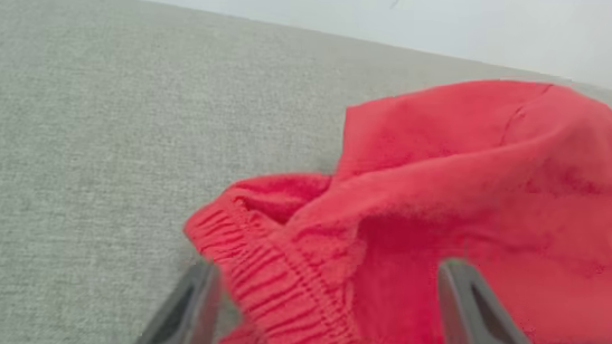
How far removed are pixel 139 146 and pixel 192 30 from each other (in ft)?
0.522

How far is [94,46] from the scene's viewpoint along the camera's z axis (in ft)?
1.066

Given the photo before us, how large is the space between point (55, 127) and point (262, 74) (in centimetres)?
13.4

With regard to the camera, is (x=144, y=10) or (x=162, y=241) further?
(x=144, y=10)

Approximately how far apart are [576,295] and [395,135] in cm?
9.1

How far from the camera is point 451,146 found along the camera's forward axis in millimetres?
218

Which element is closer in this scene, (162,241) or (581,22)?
(162,241)

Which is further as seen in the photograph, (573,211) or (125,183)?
(125,183)

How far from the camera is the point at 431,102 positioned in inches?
9.05

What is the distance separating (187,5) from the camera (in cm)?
61.8

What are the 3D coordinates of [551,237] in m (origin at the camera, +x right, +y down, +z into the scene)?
(0.090, 0.024, 0.194)

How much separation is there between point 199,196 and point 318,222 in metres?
0.106

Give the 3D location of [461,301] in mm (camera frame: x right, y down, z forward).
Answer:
(27, 22, 90)

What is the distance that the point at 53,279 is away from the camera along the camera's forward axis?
0.182 metres

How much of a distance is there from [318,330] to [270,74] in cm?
24.7

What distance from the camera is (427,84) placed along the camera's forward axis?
0.397m

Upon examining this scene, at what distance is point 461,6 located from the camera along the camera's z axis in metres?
0.672

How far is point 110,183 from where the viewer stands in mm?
224

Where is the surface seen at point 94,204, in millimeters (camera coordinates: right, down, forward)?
(-82, 13, 212)

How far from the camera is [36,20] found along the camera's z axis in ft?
1.119

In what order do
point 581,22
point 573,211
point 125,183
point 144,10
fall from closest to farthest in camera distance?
1. point 573,211
2. point 125,183
3. point 144,10
4. point 581,22

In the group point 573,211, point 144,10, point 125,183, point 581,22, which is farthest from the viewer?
point 581,22

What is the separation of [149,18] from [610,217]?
12.30 inches
